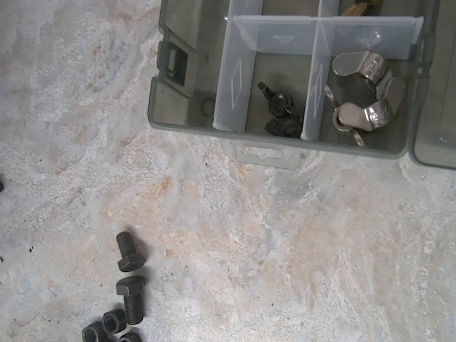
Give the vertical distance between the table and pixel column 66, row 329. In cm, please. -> 0.0
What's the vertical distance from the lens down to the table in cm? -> 27.8
